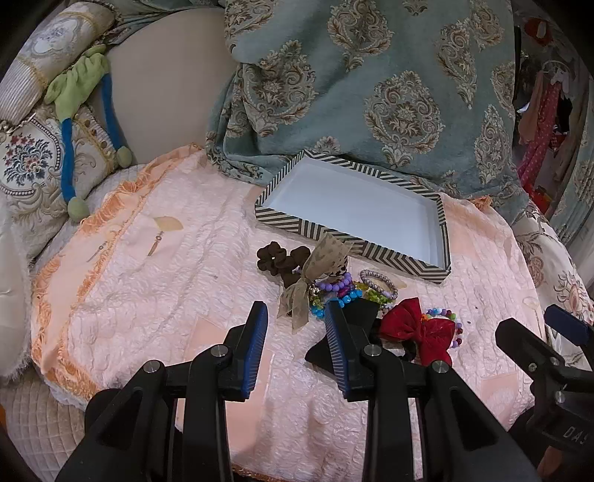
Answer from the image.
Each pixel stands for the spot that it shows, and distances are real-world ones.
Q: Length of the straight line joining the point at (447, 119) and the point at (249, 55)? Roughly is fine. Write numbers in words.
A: Forty-nine centimetres.
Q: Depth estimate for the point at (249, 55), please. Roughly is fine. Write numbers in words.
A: Thirty-three centimetres.
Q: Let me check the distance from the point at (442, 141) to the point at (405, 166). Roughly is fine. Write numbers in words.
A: Thirteen centimetres.
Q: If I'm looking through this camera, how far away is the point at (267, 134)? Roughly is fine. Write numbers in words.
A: Forty-six centimetres.
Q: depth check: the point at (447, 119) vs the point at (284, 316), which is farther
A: The point at (447, 119).
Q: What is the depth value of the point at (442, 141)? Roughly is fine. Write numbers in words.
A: Forty-four centimetres.
